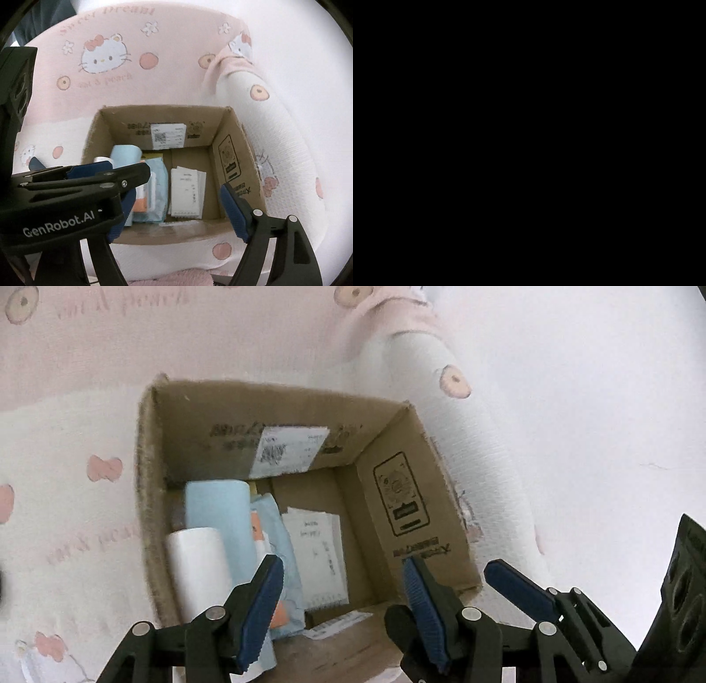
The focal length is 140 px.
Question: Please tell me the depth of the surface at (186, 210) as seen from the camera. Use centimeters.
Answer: Approx. 32 centimeters.

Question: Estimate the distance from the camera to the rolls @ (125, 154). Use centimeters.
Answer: Approx. 25 centimeters.

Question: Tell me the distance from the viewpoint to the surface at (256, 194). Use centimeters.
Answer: Approx. 20 centimeters.

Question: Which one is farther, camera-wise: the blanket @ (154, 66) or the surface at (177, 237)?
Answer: The blanket @ (154, 66).

